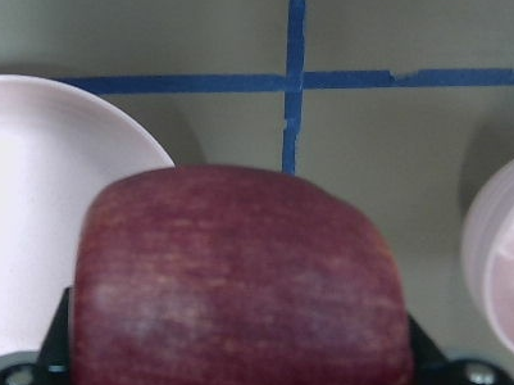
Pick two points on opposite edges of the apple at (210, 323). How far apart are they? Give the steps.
Physical size ≈ 6.6 cm
Edge pixels: (71, 323), (406, 323)
Size in pixels = 406 − 71 = 335 px
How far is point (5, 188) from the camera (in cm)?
33.4
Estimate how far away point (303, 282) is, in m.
0.11
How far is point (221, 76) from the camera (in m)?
0.33
